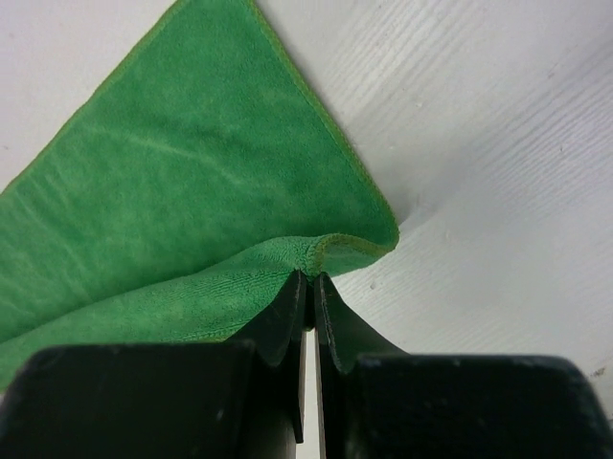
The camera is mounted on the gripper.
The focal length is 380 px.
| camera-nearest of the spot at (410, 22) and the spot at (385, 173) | spot at (410, 22) |
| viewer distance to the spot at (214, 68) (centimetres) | 21.3 |
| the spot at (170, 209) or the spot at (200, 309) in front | spot at (200, 309) |
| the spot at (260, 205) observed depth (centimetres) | 23.5 |
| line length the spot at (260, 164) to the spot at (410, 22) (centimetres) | 10.9 |
